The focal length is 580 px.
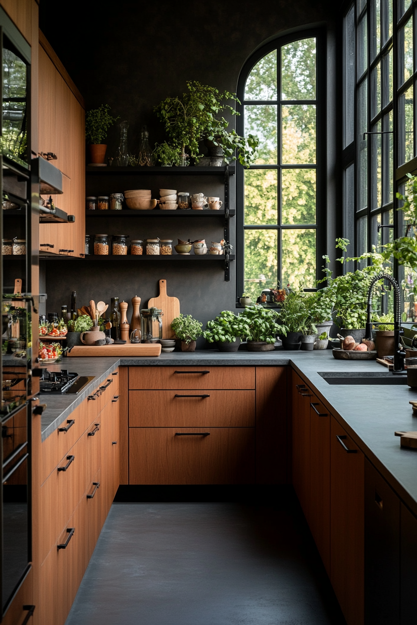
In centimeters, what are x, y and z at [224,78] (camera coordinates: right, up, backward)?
(12, 173, -427)

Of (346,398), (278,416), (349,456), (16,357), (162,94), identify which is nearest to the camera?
(16,357)

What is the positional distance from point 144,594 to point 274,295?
2.37 meters

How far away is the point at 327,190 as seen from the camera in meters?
4.36

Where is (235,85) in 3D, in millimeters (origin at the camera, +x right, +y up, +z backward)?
(196, 1664, -4254)

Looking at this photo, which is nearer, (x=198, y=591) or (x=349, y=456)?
(x=349, y=456)

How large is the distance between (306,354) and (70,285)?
1799 mm

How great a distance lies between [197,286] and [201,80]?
4.98ft

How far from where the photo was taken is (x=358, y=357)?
137 inches

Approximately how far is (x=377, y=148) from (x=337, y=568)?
256 cm

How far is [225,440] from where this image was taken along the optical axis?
11.8 feet

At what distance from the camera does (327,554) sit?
2334 millimetres

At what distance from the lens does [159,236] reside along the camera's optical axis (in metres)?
4.31

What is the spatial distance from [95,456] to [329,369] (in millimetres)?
1293

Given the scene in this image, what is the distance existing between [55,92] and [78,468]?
2.08 metres

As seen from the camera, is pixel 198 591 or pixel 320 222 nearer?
pixel 198 591

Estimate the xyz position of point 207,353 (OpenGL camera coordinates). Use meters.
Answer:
(0.00, -0.28, -3.93)

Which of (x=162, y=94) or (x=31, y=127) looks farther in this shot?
(x=162, y=94)

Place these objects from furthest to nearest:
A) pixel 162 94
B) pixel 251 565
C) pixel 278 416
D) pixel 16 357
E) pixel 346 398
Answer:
pixel 162 94 > pixel 278 416 > pixel 251 565 > pixel 346 398 > pixel 16 357

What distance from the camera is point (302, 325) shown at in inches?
158

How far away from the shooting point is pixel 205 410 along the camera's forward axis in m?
3.58

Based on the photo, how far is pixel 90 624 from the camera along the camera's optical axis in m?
2.25

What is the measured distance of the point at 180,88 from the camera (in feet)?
14.0
